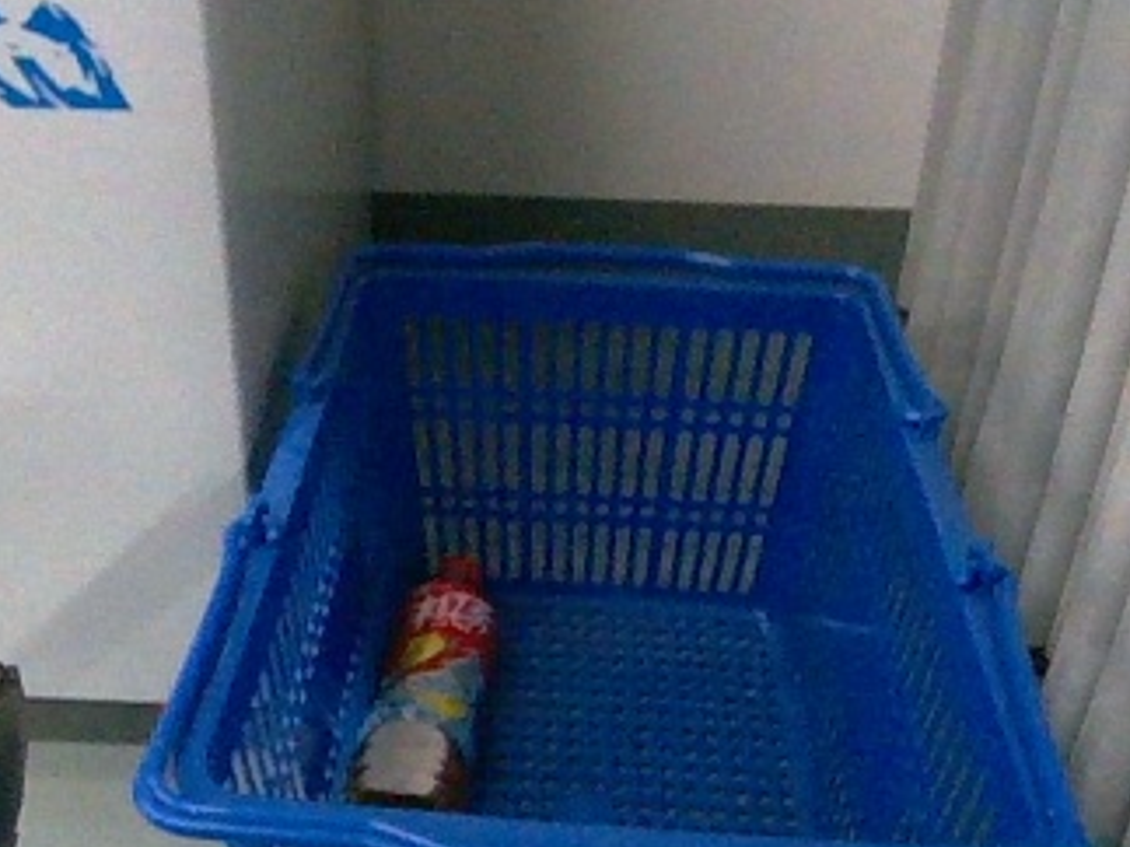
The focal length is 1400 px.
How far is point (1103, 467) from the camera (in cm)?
74.4
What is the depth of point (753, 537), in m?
0.929
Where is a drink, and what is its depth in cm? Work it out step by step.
Pixel: (432, 684)
Edge pixels: (390, 671), (479, 701)
Size in the image = √((479 − 390)² + (701 − 671)²) = 94 px
Actual size ≈ 5.5 cm
Distance = focal length × actual size ÷ size in the image = 1400 × 5.5 ÷ 94 = 81.9 cm
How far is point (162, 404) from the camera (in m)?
0.662
